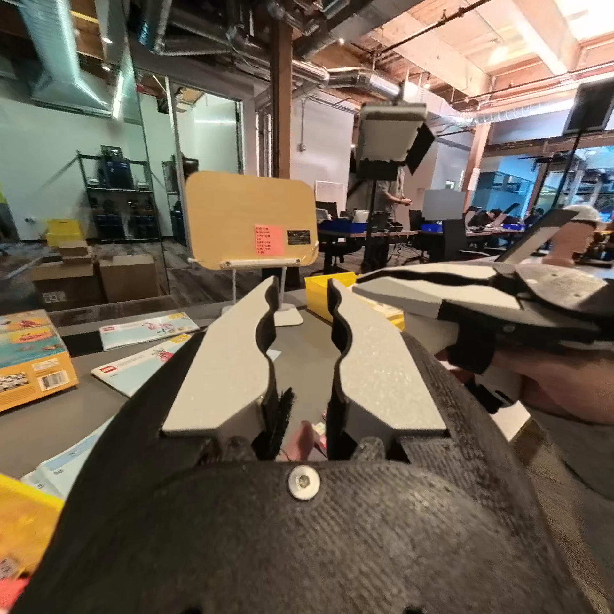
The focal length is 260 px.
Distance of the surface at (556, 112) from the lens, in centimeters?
452.4

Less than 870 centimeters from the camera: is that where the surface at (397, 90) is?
Yes.

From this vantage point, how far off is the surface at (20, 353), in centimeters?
41.1

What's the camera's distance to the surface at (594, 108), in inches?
73.3

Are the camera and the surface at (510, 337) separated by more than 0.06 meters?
Yes.

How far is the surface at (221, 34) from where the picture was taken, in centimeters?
278.2

